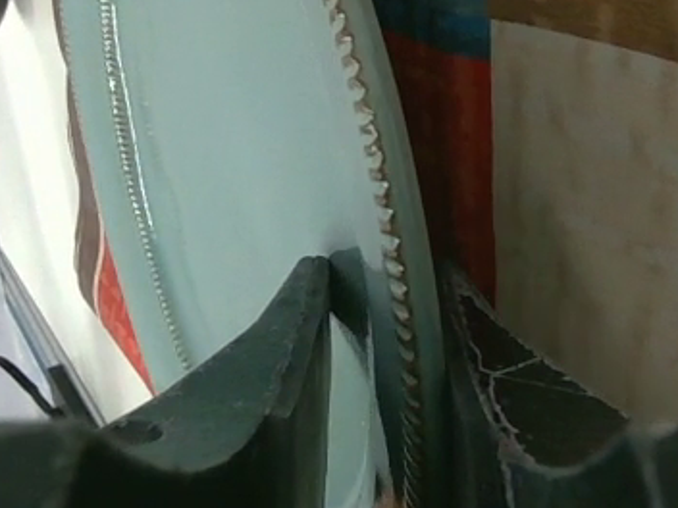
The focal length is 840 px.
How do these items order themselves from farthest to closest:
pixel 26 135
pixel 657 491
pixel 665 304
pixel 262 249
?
pixel 26 135
pixel 262 249
pixel 665 304
pixel 657 491

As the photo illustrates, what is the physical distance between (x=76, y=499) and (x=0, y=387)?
0.88 m

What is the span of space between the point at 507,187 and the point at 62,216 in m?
0.37

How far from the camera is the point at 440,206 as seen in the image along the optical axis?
14.5 centimetres

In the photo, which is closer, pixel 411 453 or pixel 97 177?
pixel 411 453

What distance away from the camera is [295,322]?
111 mm

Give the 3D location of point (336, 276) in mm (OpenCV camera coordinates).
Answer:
(0, 4, 146)

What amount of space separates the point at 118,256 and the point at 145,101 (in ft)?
0.22

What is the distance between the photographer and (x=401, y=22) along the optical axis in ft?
0.45

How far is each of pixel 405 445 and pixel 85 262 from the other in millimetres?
304

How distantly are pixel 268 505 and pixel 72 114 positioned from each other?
1.074ft

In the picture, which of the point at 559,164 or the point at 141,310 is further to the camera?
the point at 141,310

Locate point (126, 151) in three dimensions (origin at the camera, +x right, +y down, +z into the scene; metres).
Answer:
(-0.065, -0.032, 0.260)

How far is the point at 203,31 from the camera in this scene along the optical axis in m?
0.19

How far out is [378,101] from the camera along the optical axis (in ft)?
0.32

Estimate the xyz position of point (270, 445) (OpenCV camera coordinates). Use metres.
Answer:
(-0.006, 0.016, 0.072)

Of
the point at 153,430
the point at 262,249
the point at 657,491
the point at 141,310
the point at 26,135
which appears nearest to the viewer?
the point at 657,491

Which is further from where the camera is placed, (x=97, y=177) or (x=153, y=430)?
(x=97, y=177)

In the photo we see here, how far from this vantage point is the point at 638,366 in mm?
115

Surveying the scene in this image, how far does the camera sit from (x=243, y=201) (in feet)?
0.64

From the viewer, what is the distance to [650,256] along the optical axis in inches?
4.23

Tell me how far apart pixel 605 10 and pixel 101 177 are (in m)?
0.21

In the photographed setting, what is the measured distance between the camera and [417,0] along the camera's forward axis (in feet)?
0.43
